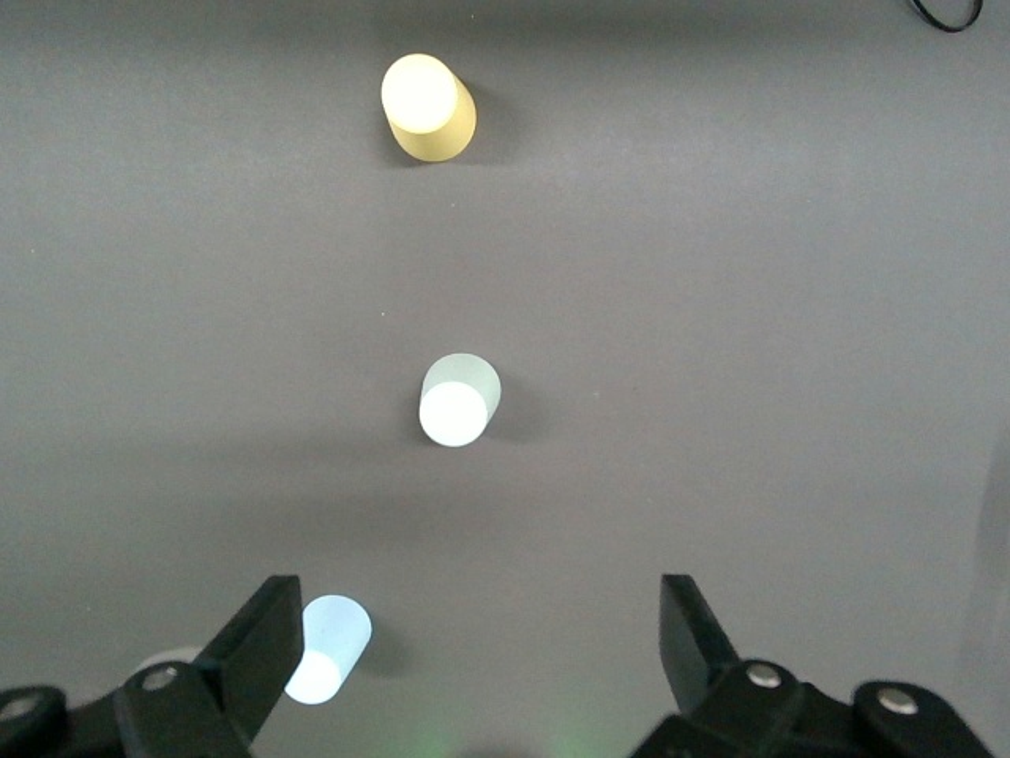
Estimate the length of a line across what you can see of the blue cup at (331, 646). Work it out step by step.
Actual size ≈ 10.4 cm
Edges: (318, 703), (344, 595)
Size in the image = √((344 - 318)² + (703 - 595)²) = 111 px
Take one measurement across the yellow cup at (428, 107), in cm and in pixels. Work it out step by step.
Actual size ≈ 9.3 cm
Edges: (411, 53), (446, 160)
Size in the image = √((446 - 411)² + (160 - 53)²) = 113 px
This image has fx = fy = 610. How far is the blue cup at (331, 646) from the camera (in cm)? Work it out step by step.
Depth = focal length · actual size / size in the image = 610 · 10.4 / 111 = 57.2 cm
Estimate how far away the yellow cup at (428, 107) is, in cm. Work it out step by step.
Depth = focal length · actual size / size in the image = 610 · 9.3 / 113 = 50.2 cm
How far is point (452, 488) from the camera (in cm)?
61.0
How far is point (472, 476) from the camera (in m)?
0.607
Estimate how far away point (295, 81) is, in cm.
53.1
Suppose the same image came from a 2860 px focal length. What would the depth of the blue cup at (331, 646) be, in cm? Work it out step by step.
Depth = focal length · actual size / size in the image = 2860 · 10.4 / 111 = 268.0 cm
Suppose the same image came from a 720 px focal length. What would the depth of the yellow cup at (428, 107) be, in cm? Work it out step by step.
Depth = focal length · actual size / size in the image = 720 · 9.3 / 113 = 59.3 cm
